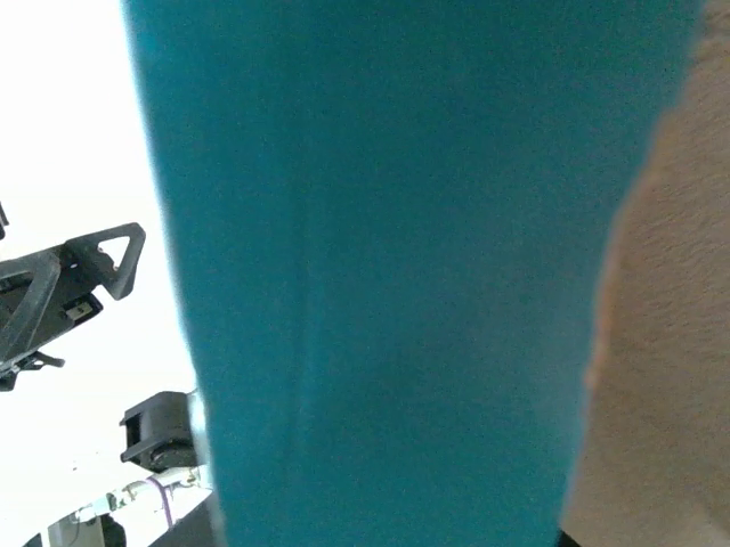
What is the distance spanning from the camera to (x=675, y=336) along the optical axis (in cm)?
7.0

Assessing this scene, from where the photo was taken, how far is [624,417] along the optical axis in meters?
0.081

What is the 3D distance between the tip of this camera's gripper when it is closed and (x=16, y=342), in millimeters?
313

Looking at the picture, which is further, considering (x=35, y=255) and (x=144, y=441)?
(x=144, y=441)

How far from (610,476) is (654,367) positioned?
0.084 ft

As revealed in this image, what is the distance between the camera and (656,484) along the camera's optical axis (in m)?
0.077

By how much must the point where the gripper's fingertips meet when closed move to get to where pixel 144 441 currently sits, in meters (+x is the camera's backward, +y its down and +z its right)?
(-0.436, 0.172, -0.266)

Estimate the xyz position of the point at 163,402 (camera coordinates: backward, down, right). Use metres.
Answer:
(-0.549, 0.163, -0.249)

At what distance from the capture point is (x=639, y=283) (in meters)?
0.073

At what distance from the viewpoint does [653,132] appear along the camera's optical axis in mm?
65

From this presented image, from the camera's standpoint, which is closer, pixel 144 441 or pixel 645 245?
pixel 645 245

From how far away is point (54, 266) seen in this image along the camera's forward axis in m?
0.302

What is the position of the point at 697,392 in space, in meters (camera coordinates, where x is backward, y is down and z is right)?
(-0.068, 0.019, 0.051)

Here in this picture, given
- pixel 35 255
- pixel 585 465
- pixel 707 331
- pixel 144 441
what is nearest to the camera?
pixel 707 331

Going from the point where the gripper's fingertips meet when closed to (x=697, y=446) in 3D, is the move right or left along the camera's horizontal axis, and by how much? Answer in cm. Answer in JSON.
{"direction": "right", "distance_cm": 5.2}

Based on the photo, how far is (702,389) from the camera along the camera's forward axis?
68 mm

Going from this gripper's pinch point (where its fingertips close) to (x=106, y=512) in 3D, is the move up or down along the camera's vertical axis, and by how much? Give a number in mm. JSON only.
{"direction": "down", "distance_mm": 264}

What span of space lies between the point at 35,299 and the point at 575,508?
337mm

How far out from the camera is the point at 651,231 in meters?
0.069

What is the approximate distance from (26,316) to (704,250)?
14.34 inches

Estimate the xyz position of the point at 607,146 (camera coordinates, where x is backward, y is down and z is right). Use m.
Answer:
(-0.071, -0.020, 0.039)

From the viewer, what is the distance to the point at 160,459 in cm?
53.3

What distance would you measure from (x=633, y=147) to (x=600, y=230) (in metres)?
0.014

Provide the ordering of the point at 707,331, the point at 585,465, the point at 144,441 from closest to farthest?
the point at 707,331, the point at 585,465, the point at 144,441

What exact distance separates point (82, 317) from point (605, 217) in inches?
16.50

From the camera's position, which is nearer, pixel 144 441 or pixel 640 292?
pixel 640 292
